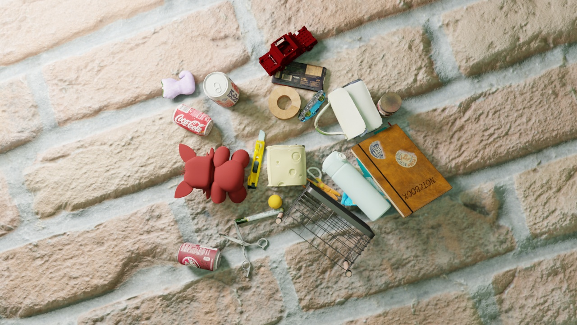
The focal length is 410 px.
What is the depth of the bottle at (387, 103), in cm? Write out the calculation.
Edges: (380, 114), (399, 95)
True size across the line of sight: about 7.5 cm
Size in pixels = sqrt((399 - 380)^2 + (114 - 95)^2) = 27 px
Distance from the camera = focal length * true size / size in pixels = 410 * 7.5 / 27 = 113.9 cm
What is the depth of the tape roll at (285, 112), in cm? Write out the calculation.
Edges: (284, 86), (284, 119)
True size across the line of sight: about 9.6 cm
Size in pixels = 119 - 86 = 33 px
Distance from the camera = focal length * true size / size in pixels = 410 * 9.6 / 33 = 119.3 cm
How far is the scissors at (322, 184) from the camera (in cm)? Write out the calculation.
Edges: (306, 170), (340, 194)
True size across the line of sight: about 12.2 cm
Size in pixels = sqrt((340 - 306)^2 + (194 - 170)^2) = 42 px
Distance from the camera = focal length * true size / size in pixels = 410 * 12.2 / 42 = 119.1 cm
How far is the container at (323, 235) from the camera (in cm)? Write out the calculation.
Edges: (293, 202), (361, 253)
True size across the line of sight: about 22.6 cm
Size in pixels = sqrt((361 - 293)^2 + (253 - 202)^2) = 85 px
Distance from the camera = focal length * true size / size in pixels = 410 * 22.6 / 85 = 109.0 cm
